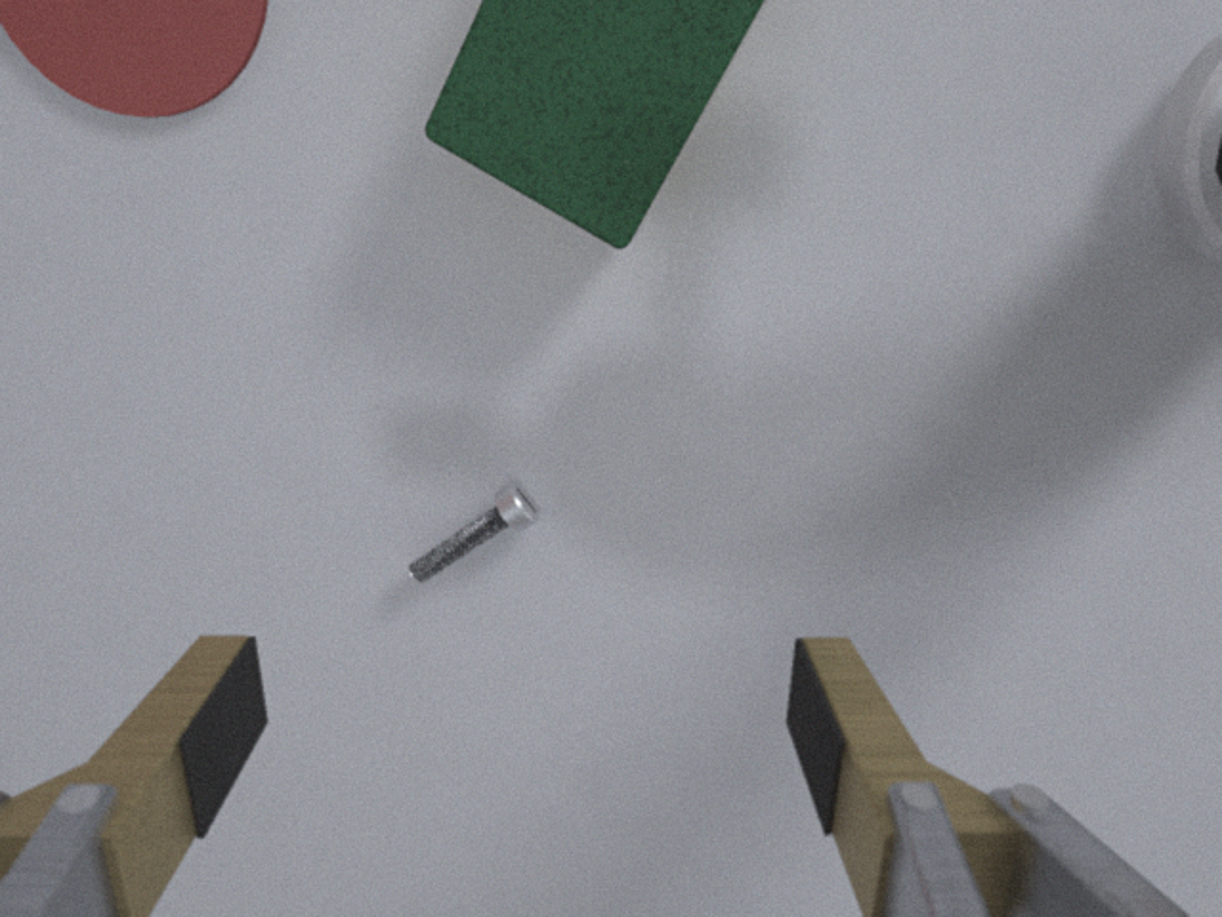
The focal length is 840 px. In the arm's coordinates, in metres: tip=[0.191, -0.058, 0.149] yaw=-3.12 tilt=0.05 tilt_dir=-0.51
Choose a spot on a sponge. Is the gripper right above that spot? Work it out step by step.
Sponge: pixel (587, 98)
Spot straight below the gripper: (579, 407)
Gap right in the image ≈ 0.003 m
Gap up in the image ≈ 0.110 m
Image right, in the arm's axes = (cos(yaw), sin(yaw)) = (cos(-3.12), sin(-3.12)) = (-1.000, -0.022)
Image up, in the arm's axes = (-sin(yaw), cos(yaw)) = (0.022, -1.000)
Move = gap right × image right + gap up × image up = 0.003 × (-1.000, -0.022) + 0.110 × (0.022, -1.000) = (-0.001, -0.110) m
Goal = tip + move = (0.191, -0.058) + (-0.001, -0.110) = (0.190, -0.168) m
Length of the move = √((-0.001)² + (-0.110)²) = 0.110 m
Lined up (within 0.02 m)? 0.110 ≥ 0.02, so no
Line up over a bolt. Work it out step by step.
Bolt: pixel (480, 532)
Spot straight below the gripper: (579, 407)
Gap right in the image ≈ -0.038 m
Gap up in the image ≈ -0.049 m
Image right, in the arm's axes = (cos(yaw), sin(yaw)) = (cos(-3.12), sin(-3.12)) = (-1.000, -0.022)
Image up, in the arm's axes = (-sin(yaw), cos(yaw)) = (0.022, -1.000)
Move = gap right × image right + gap up × image up = -0.038 × (-1.000, -0.022) + (-0.049) × (0.022, -1.000) = (0.037, 0.050) m
Goal = tip + move = (0.191, -0.058) + (0.037, 0.050) = (0.228, -0.008) m
Length of the move = √(0.037² + 0.050²) = 0.062 m
Lined up before moving (within 0.02 m)? 0.062 ≥ 0.02, so no
